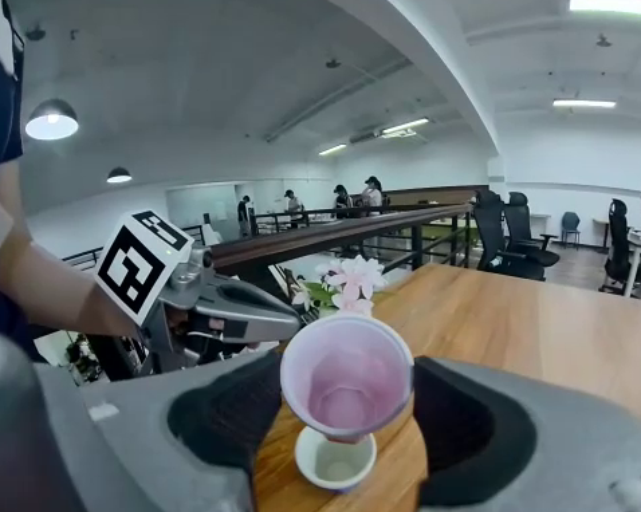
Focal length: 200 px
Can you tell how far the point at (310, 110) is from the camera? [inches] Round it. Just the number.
159
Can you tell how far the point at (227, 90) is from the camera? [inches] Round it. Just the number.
122
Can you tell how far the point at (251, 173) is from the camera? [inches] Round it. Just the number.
225
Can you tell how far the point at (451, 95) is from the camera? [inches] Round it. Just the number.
59
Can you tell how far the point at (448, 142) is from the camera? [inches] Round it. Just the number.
172
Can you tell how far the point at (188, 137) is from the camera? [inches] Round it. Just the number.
175
